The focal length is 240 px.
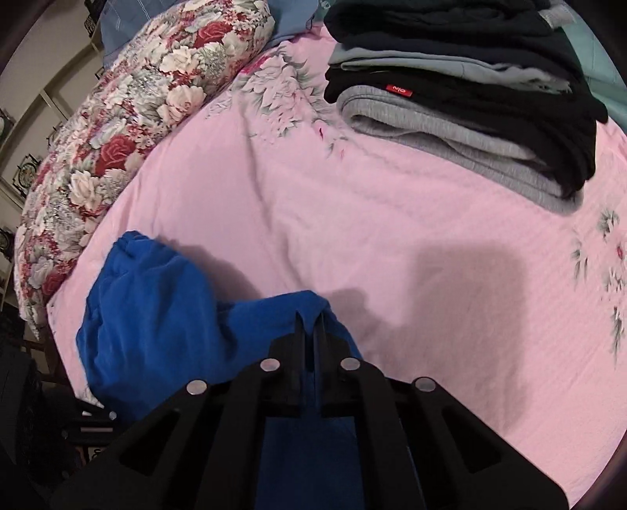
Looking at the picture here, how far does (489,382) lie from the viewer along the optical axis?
0.368 ft

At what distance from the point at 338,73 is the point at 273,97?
13.3 centimetres

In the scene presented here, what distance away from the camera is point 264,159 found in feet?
0.778

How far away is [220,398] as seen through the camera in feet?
0.208

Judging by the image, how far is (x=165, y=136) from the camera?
1.049 ft

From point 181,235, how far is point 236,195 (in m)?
0.073

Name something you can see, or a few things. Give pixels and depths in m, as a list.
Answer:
- pink floral bedsheet [353,220]: 0.184 m

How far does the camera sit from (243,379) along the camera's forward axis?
6.9 centimetres

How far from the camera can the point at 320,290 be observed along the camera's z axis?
16.9 centimetres

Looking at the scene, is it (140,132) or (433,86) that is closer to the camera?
(433,86)

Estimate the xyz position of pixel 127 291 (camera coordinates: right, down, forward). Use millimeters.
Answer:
(-139, 27, 142)

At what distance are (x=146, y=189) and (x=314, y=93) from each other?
0.271 meters

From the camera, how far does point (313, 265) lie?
0.178 m

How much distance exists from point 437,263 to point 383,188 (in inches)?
2.99

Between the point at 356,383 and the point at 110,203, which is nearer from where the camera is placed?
the point at 356,383

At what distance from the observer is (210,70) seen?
296 millimetres

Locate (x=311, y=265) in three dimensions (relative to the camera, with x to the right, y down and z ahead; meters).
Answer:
(0.000, 0.007, 0.179)
